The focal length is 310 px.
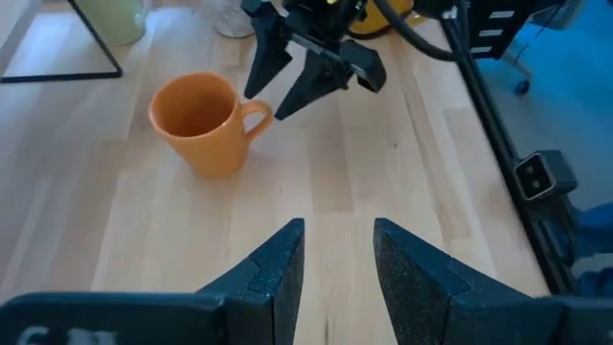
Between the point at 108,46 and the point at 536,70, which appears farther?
the point at 536,70

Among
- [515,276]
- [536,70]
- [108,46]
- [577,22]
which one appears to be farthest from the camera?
[577,22]

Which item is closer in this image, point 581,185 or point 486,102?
point 486,102

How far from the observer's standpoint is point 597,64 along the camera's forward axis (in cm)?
164.7

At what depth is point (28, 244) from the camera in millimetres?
344

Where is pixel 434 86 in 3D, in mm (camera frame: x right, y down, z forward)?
(184, -131, 454)

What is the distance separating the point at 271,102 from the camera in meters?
0.439

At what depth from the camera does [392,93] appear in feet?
1.464

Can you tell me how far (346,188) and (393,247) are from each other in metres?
0.292

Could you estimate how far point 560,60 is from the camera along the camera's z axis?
65.42 inches

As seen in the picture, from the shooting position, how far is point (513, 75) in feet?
5.285

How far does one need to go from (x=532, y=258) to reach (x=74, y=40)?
722 millimetres

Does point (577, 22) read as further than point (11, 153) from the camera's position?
Yes

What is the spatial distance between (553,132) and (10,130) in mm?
1858

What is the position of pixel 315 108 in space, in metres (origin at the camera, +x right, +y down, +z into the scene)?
(0.009, -0.093, 0.432)

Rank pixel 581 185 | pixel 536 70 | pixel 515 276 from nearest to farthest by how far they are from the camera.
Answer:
pixel 515 276
pixel 581 185
pixel 536 70

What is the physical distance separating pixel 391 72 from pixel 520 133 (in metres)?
1.300

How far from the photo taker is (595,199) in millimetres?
1277

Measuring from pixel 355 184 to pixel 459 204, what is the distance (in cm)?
12.4

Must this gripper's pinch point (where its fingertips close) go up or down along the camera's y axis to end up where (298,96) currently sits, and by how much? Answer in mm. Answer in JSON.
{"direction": "up", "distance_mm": 99}

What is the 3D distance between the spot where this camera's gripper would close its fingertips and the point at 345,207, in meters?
0.258

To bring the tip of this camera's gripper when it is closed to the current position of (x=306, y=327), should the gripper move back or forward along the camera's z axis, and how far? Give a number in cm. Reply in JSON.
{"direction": "forward", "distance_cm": 19.7}

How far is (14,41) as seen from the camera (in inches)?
11.33

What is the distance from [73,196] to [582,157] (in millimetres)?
1816

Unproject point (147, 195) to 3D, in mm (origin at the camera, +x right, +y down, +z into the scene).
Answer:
(-196, 23, 372)

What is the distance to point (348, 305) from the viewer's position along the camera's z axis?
1.037ft

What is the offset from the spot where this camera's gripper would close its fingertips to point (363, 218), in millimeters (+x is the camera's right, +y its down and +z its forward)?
(52, 31, 249)
